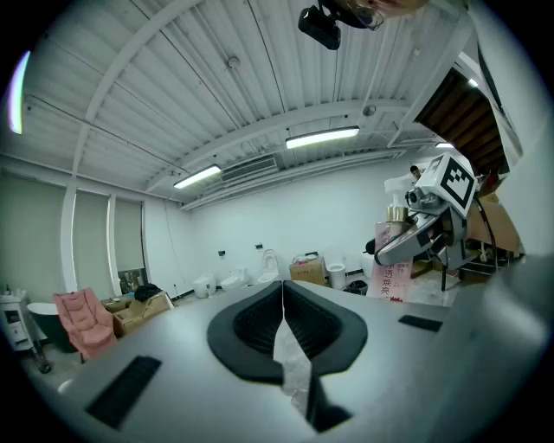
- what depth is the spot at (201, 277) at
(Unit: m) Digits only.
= 2.919
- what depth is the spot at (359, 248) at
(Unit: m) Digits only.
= 2.647
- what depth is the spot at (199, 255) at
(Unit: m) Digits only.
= 3.471
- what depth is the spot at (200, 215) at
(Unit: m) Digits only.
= 3.575
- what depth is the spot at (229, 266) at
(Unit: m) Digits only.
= 3.260
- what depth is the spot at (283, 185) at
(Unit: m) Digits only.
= 3.098
